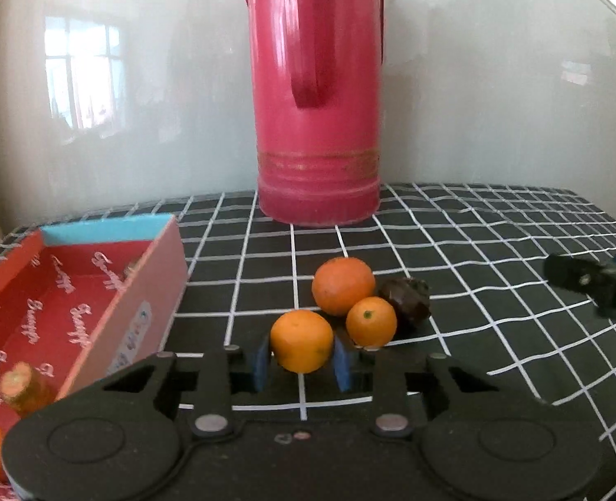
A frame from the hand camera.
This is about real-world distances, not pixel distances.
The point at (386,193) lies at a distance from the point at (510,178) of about two hundred eighty-eight millimetres.
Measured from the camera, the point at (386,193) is four hundred four millimetres away.
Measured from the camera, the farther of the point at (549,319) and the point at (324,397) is the point at (549,319).
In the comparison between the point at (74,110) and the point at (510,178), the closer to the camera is the point at (74,110).
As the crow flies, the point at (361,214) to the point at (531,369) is two hundred thirty-five millimetres.
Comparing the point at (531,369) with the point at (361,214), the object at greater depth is the point at (361,214).
